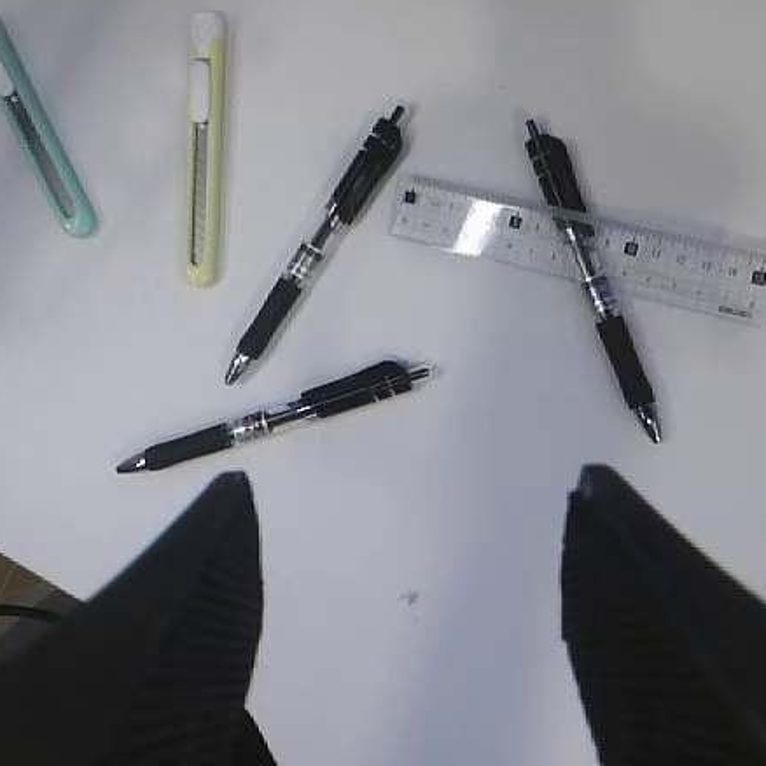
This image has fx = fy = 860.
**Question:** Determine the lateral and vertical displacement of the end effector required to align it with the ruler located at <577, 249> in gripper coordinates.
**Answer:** Right: 3.0 inches and down: 2.1 inches.

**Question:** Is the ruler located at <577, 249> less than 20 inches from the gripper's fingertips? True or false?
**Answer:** True.

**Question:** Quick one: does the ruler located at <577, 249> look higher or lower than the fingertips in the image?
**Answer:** Higher.

